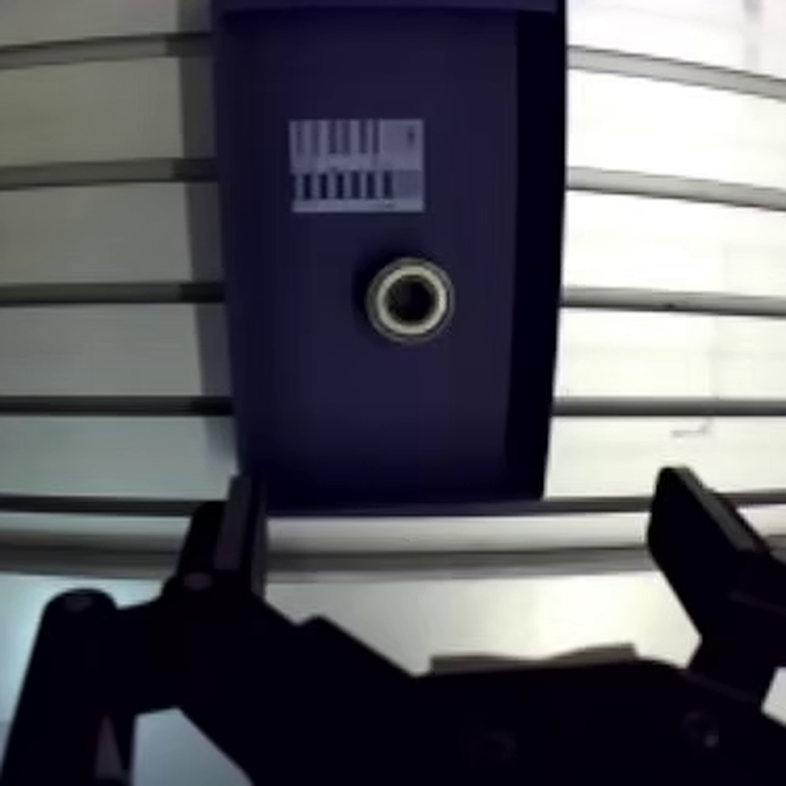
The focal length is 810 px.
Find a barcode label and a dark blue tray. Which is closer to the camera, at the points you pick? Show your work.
Barcode label: pixel (356, 166), depth ≈ 29.6 cm
Dark blue tray: pixel (295, 419), depth ≈ 33.5 cm
Comparison: 29.6 < 33.5
Closer to the camera: barcode label
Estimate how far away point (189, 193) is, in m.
0.306
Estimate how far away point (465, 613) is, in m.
0.373
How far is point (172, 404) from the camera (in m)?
0.346
